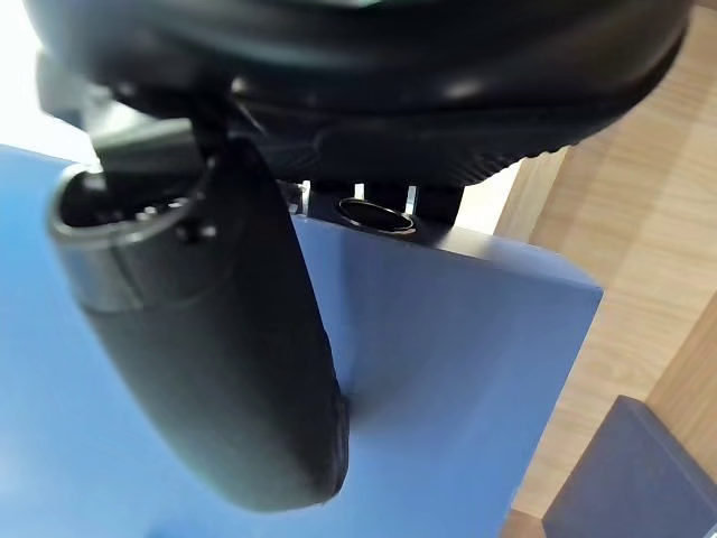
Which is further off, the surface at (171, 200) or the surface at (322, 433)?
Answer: surface at (322, 433)
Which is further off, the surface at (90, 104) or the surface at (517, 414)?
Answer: surface at (517, 414)
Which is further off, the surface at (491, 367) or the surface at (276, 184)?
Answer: surface at (491, 367)
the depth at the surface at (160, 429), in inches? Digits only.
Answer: 2.4
